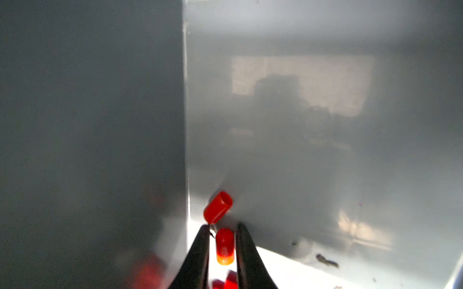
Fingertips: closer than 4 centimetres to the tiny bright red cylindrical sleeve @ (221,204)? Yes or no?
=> yes
